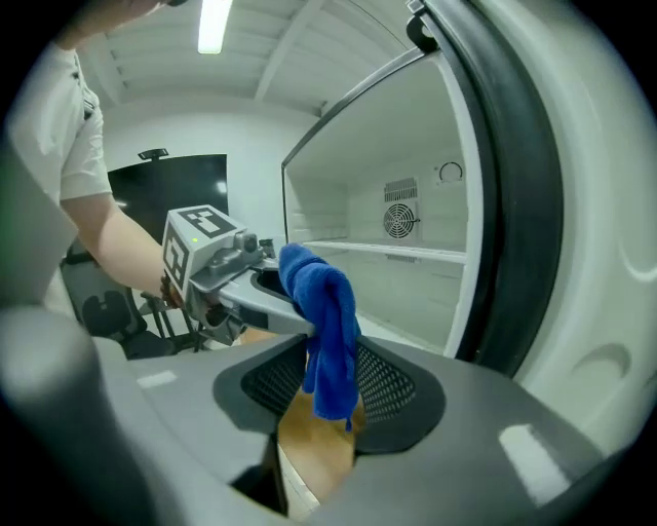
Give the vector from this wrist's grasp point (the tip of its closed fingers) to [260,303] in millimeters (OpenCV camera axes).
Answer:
(-48, -19, 7)

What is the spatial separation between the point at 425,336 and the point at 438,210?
28.6 cm

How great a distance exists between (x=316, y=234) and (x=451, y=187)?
0.338 meters

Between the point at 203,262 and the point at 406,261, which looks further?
the point at 406,261

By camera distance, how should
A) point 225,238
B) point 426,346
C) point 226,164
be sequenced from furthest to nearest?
point 226,164
point 426,346
point 225,238

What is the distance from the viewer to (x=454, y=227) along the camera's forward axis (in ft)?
0.827

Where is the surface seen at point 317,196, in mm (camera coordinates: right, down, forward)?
(-36, -175, 412)

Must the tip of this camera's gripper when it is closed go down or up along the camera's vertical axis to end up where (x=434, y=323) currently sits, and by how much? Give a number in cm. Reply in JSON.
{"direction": "down", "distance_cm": 9.4}

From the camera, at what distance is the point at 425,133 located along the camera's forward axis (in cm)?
18.9

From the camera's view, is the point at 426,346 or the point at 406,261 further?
the point at 406,261

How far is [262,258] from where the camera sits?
18.8 cm

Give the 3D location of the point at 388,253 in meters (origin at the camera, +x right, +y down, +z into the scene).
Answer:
(0.076, -0.009, 0.197)

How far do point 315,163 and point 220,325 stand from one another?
1.172 ft

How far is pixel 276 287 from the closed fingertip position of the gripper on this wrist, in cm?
9.2

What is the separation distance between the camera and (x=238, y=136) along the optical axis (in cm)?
129.5

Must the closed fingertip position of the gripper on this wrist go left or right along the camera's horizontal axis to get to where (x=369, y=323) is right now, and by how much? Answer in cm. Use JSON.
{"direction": "right", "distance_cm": 10.6}

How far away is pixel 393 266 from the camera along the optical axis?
0.392 meters

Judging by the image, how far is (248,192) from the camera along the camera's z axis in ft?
4.835

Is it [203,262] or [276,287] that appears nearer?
[203,262]

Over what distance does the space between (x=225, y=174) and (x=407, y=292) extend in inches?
57.21

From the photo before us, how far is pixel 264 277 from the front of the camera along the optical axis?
0.553ft

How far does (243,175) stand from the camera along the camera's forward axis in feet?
4.635

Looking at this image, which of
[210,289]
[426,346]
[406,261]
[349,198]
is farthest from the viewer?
[349,198]

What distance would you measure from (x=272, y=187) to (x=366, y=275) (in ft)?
5.351

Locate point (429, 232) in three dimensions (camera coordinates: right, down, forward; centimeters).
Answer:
(21.0, -5.8, 29.6)

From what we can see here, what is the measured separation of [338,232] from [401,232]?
0.192 metres

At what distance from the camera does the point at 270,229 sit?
1664 mm
